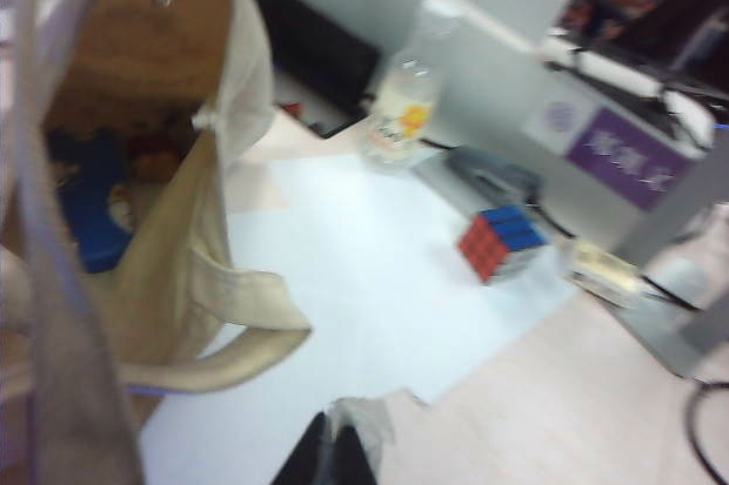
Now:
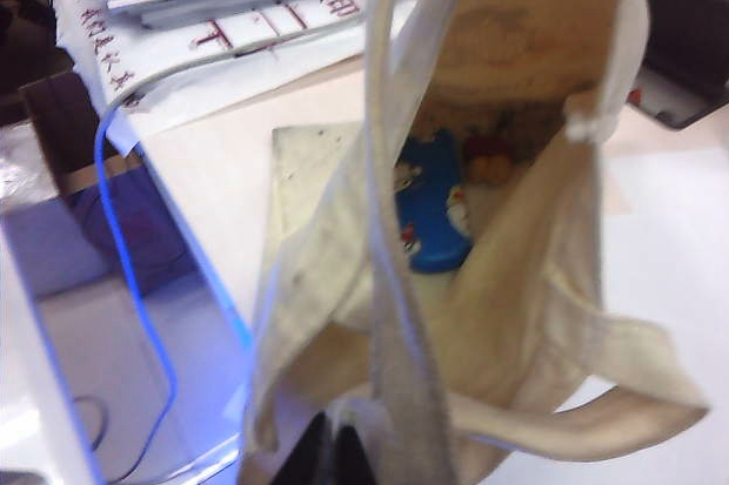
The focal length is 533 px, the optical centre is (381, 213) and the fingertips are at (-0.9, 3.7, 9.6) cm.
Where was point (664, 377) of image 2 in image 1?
[279, 311]
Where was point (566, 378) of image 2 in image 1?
[207, 330]
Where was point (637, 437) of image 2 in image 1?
[264, 363]
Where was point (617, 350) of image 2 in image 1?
[244, 297]
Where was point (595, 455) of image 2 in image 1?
[231, 383]
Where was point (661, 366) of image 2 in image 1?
[276, 303]
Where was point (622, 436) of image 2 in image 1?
[252, 365]
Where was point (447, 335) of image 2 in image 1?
[113, 320]
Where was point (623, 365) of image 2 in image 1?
[248, 309]
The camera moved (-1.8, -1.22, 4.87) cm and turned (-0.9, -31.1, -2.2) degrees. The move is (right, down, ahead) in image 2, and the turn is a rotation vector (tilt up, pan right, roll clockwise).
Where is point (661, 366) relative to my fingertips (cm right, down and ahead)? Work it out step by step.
Match in image 1: (276, 303)
Lens distortion: small
Corrected for the turn = (276, 303) rotated by (0.9, 31.1, 2.2) degrees = (571, 299)
Shift in x = 571 - 661 = -90 px
Pixels from centre = 571 - 381 = 190 px
Depth = (focal length * move right - pixels from centre * move ahead) / shift = (533 * (-1.8) - 190 * 4.87) / (-90) = (-959.4 - 925.3) / (-90) = -1884.7 / (-90) = 20.9 cm
Right of the camera = (x - centre x) * depth / focal length = (661 - 381) * 20.9 / 533 = 11.0 cm
Down from the camera = (y - centre y) * depth / focal length = (366 - 213) * 20.9 / 533 = 6.0 cm
Offset = (right, down, depth) - fingertips = (11.0, 6.0, 20.9) - (-0.9, 3.7, 9.6) = (11.9, 2.3, 11.3) cm
If I closed now, would that point be between the fingertips? no
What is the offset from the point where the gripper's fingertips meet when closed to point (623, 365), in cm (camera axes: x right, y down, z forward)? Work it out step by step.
Match in image 1: (248, 309)
Lens distortion: small
Corrected for the turn = (248, 309) rotated by (0.9, 31.1, 2.2) degrees = (541, 302)
Shift in x = 541 - 623 = -82 px
Pixels from centre = 541 - 381 = 160 px
Depth = (focal length * move right - pixels from centre * move ahead) / shift = (533 * (-1.8) - 160 * 4.87) / (-82) = (-959.4 - 779.2) / (-82) = -1738.6 / (-82) = 21.2 cm
Right of the camera = (x - centre x) * depth / focal length = (623 - 381) * 21.2 / 533 = 9.6 cm
Down from the camera = (y - centre y) * depth / focal length = (365 - 213) * 21.2 / 533 = 6.0 cm
Offset = (right, down, depth) - fingertips = (9.6, 6.0, 21.2) - (-0.9, 3.7, 9.6) = (10.5, 2.3, 11.6) cm
If I closed now, would that point be between the fingertips? no
